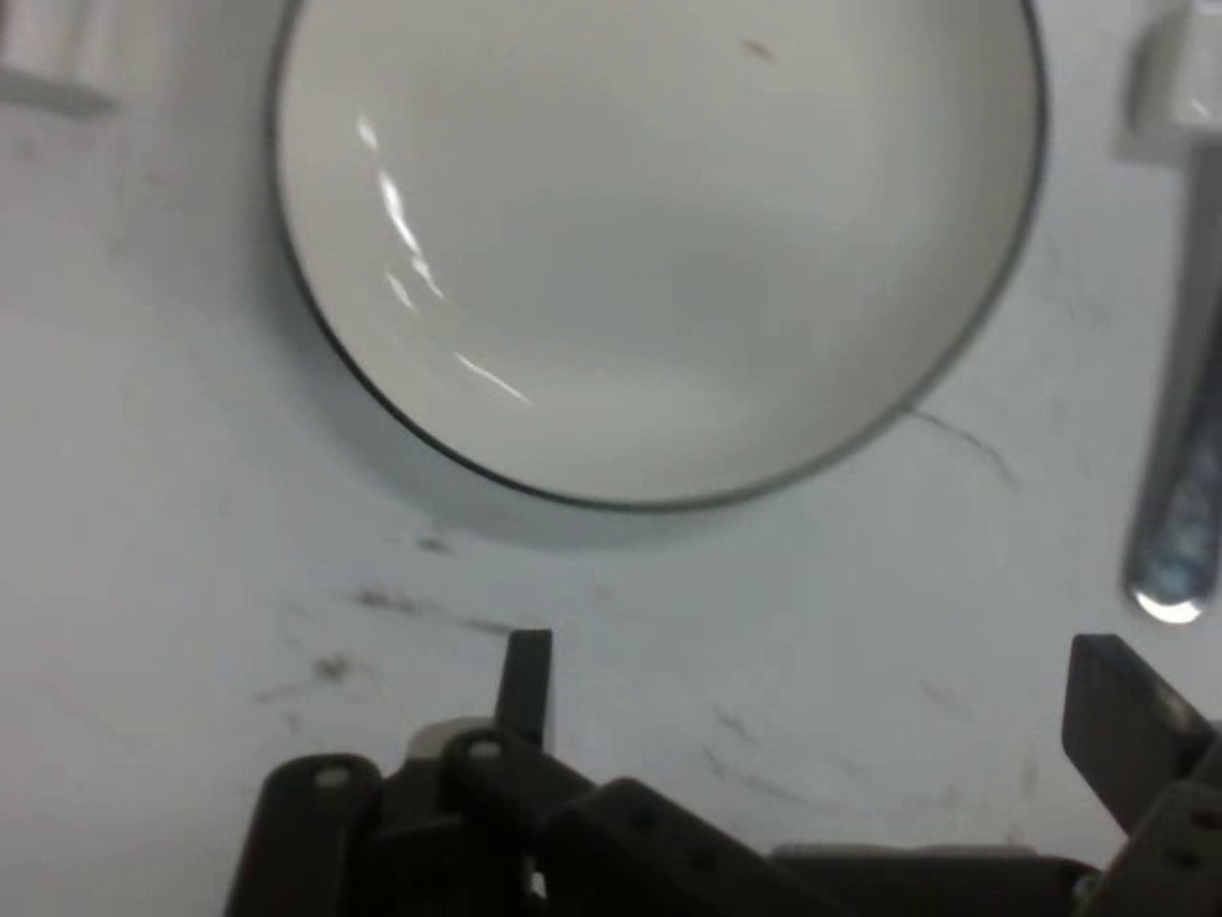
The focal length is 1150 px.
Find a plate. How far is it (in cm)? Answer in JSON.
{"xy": [650, 232], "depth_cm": 29.4}
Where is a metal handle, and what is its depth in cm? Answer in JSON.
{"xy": [1186, 478], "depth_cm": 29.1}
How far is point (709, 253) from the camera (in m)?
0.29
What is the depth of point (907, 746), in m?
0.30
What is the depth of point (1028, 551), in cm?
29.6
